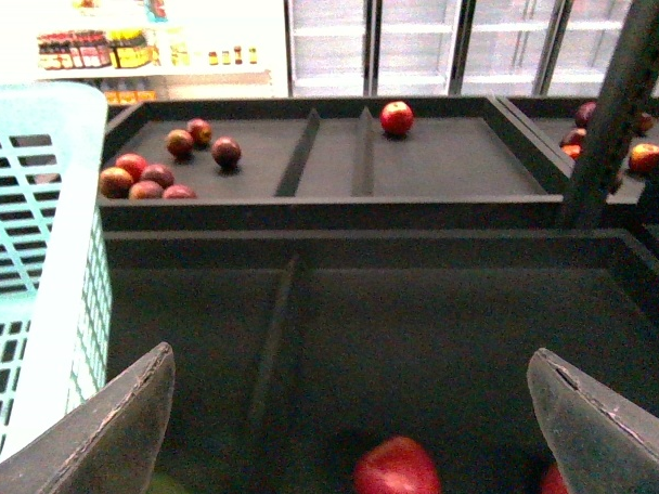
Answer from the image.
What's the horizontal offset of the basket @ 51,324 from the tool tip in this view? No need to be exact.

left by 0.12 m

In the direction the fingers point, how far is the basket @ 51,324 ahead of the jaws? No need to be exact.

0.07 m

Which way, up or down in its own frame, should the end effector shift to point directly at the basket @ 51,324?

down

